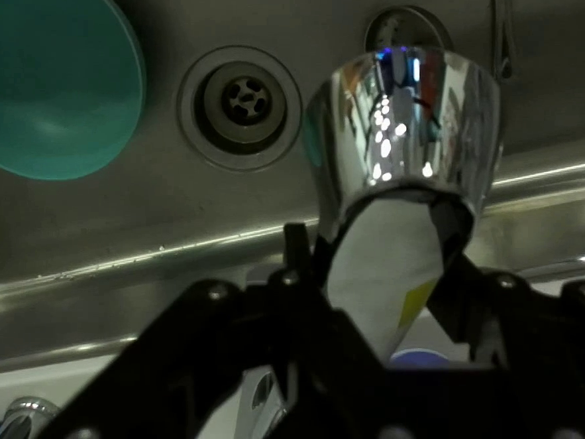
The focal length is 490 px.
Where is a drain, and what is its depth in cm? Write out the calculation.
Pixel: (240, 98)
Opposite edges: (239, 46), (239, 170)
Apparent size = 170 - 46 = 124 px
Actual size ≈ 11.3 cm
Distance from the camera = focal length × actual size / apparent size = 490 × 11.3 / 124 = 44.7 cm
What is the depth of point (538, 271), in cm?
34.0
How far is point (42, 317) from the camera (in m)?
0.453
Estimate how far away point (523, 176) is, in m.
0.416
